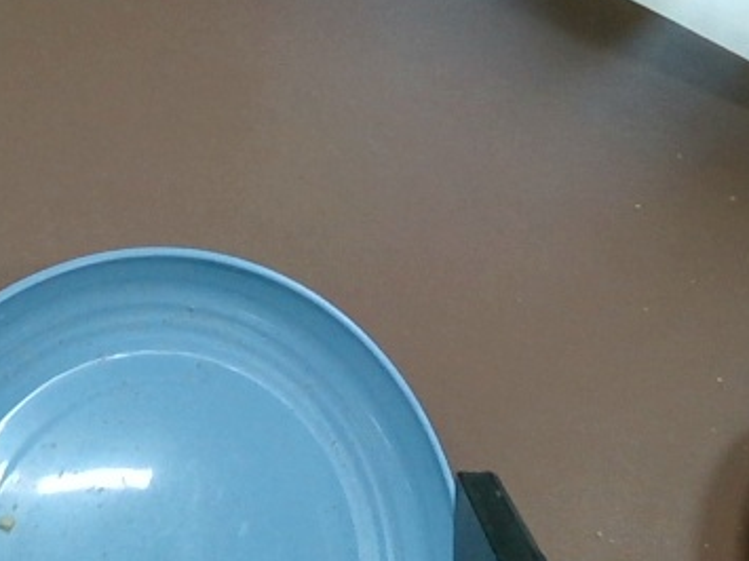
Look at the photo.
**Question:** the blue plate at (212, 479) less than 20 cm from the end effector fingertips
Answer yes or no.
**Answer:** Yes

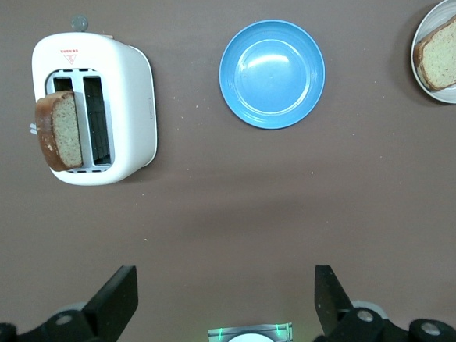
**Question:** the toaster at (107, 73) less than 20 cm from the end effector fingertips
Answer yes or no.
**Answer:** No

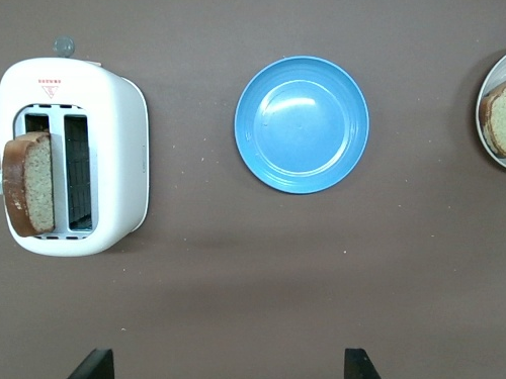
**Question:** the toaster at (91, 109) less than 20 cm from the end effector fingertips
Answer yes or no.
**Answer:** No

